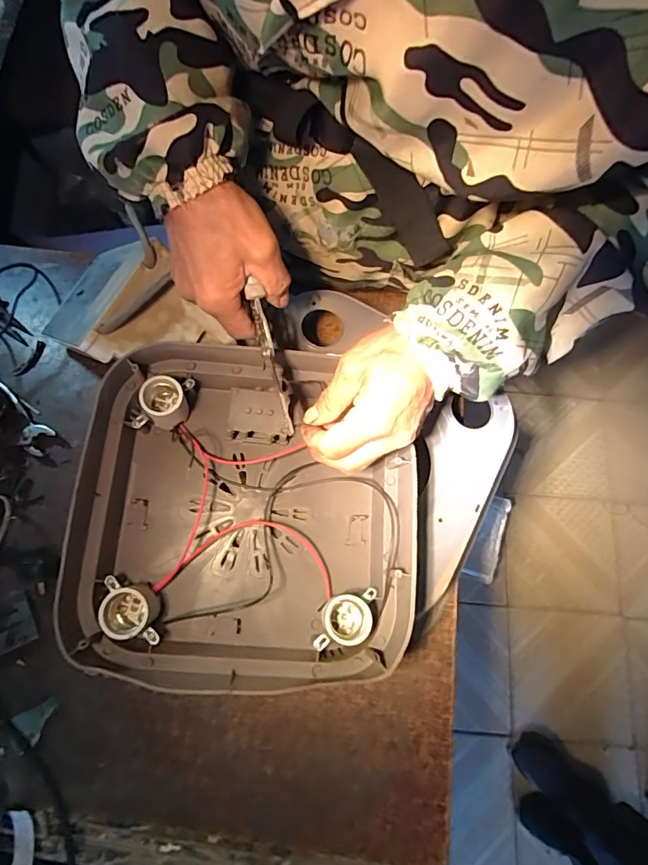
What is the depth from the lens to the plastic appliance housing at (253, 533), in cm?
39.1
